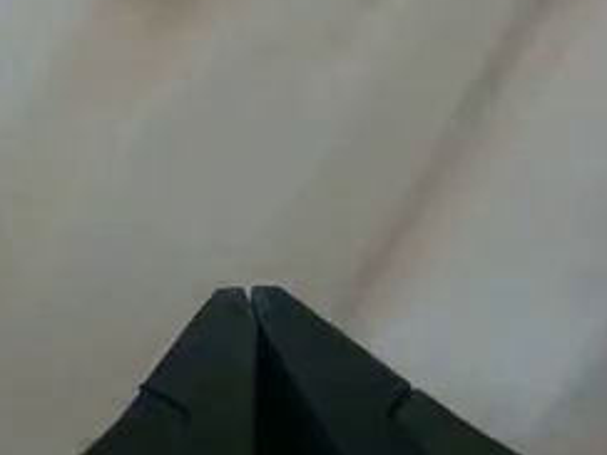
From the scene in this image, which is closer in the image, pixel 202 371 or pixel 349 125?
pixel 202 371

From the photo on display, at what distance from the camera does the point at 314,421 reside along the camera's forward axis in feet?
0.243

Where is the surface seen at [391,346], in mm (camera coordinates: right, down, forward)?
(22, 31, 217)

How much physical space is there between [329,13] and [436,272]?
0.080 m

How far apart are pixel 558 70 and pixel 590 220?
42 mm

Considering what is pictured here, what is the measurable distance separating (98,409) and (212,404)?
15.1cm

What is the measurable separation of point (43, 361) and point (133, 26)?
101 mm

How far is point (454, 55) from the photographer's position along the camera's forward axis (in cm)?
23.2

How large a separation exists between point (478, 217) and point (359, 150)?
0.118 ft

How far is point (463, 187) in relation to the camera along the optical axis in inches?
8.86

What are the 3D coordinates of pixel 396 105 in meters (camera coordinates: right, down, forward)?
(0.025, -0.034, 0.229)

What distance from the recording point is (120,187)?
0.736 ft

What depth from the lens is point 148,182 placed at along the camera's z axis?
0.224m

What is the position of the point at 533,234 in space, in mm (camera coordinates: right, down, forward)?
(59, 1, 223)

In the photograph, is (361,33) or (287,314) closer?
(287,314)

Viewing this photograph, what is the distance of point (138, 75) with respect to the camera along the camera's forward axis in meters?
0.231

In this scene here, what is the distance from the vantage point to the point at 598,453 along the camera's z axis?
0.212 metres

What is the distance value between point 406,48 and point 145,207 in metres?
0.087

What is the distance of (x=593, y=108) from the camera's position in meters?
0.229

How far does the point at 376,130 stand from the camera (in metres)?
0.228
